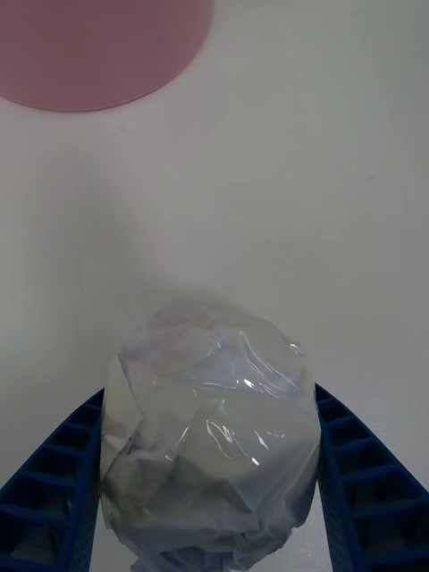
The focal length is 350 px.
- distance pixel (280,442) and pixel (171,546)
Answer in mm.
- Around 37 mm.
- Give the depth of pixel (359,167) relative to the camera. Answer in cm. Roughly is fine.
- Depth: 18 cm.
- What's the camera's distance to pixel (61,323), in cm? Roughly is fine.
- Roughly 16 cm from the viewpoint.
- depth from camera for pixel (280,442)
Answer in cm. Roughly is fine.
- Approximately 9 cm.
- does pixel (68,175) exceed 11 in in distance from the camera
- No.
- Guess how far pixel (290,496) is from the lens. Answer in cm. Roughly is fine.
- Maybe 9 cm.
